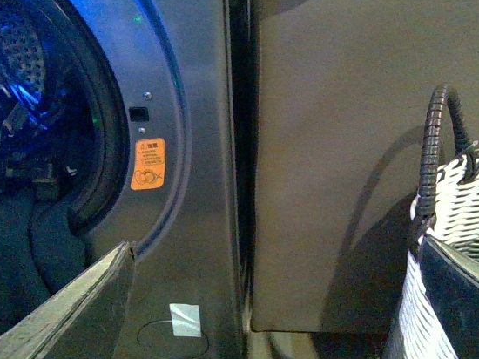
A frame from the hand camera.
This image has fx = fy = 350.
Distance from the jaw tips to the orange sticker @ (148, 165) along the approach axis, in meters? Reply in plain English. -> Only counting the approach direction, the orange sticker @ (148, 165) is forward of the fingertip plane by 0.218 meters.
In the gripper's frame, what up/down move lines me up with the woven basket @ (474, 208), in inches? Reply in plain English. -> For the arm to point straight at the woven basket @ (474, 208), its up/down shift in gripper coordinates is 4.9 inches down.
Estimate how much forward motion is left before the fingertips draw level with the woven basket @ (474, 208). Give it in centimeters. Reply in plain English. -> Depth-wise, along the approach, the woven basket @ (474, 208) lies in front of the fingers by 18.5 centimeters.
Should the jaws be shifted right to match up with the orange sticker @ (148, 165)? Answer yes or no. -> no
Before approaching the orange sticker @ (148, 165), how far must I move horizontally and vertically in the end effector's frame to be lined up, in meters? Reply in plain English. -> To center the orange sticker @ (148, 165) on the tool axis, the gripper moves 0.098 meters to the left and 0.096 meters down.
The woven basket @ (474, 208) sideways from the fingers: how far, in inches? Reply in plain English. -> The left/right gap between the gripper fingers and the woven basket @ (474, 208) measures 8.3 inches to the right.
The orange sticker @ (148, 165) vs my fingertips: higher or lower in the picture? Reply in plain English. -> The orange sticker @ (148, 165) is higher in the picture.
